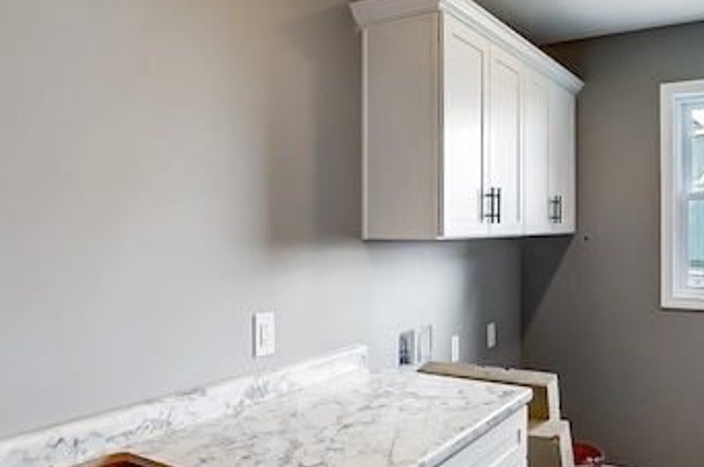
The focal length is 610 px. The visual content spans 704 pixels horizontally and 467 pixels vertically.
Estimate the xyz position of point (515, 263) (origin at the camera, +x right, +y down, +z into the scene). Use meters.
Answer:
(0.95, 0.17, 3.42)

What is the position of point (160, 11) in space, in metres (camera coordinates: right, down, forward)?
(-0.47, -0.56, 1.61)

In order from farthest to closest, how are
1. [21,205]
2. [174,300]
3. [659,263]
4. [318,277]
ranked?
[659,263] > [318,277] > [174,300] > [21,205]

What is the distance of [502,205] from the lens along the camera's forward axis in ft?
8.03

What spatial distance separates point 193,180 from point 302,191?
16.3 inches

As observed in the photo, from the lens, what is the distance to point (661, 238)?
3048 mm

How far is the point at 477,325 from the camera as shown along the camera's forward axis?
3.02 meters

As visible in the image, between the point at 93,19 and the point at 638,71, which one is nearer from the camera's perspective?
the point at 93,19

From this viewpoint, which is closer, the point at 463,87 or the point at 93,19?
the point at 93,19

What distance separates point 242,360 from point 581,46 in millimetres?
2613

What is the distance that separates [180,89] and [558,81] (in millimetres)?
2066

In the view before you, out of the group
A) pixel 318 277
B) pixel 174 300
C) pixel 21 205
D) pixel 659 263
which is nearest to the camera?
pixel 21 205

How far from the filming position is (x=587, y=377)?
3280mm

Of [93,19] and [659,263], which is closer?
[93,19]

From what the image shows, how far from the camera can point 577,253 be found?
332 cm

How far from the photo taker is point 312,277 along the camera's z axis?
2043 millimetres

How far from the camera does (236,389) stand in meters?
1.75

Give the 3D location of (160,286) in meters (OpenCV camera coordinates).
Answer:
(-0.47, 0.13, 1.60)

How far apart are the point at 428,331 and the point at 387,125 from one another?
94 centimetres

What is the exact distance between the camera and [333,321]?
2.12 metres

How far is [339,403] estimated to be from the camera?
1.78 metres

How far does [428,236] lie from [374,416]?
665 mm

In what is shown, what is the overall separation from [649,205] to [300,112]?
6.81 feet
